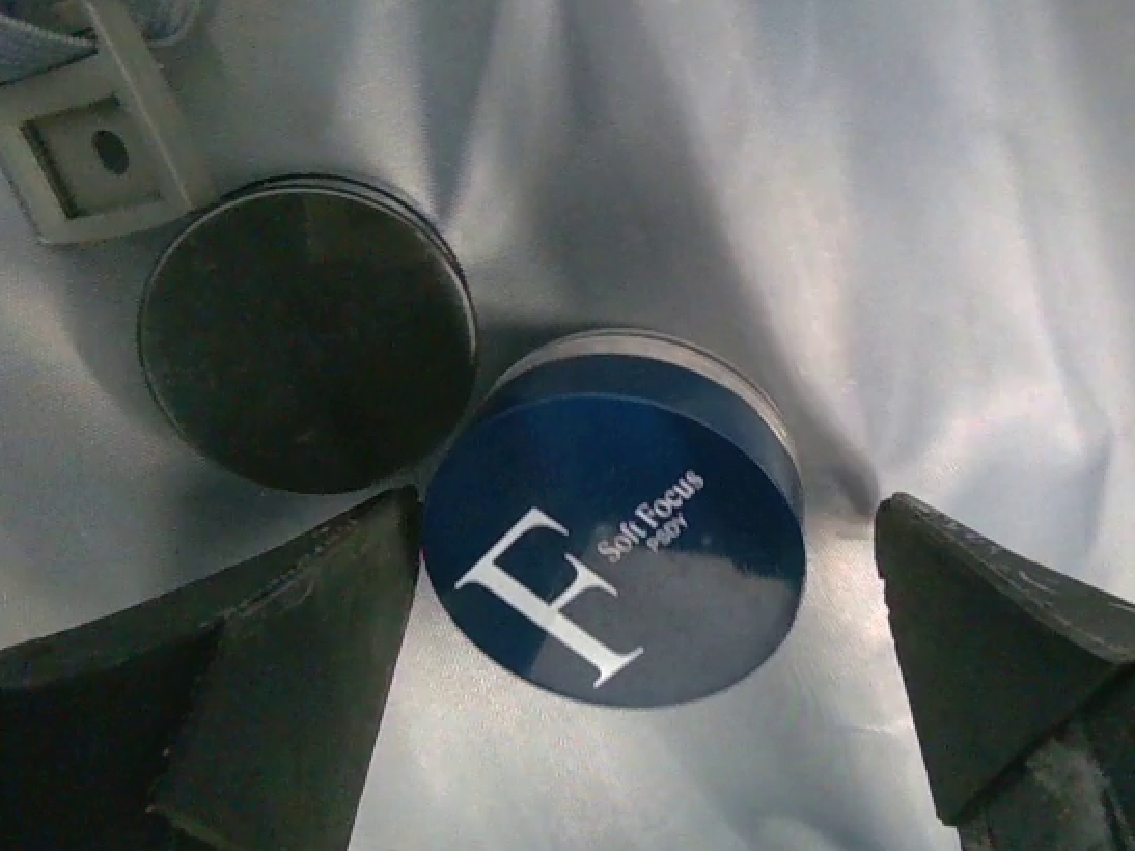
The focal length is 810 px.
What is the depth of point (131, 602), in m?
0.135
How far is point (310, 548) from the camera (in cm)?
10.9
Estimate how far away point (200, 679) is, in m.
0.077
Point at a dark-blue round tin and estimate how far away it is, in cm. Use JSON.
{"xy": [613, 546], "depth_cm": 12.3}
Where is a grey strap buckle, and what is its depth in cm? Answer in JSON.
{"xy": [88, 154], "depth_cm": 11.3}
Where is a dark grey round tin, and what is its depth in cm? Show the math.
Pixel: (306, 335)
Opposite edges: (137, 335), (476, 335)
Span in the image = 476 - 137 = 339 px
Real span ~ 4.4 cm
Depth = focal length * real span / span in the image = 810 * 4.4 / 339 = 10.5 cm
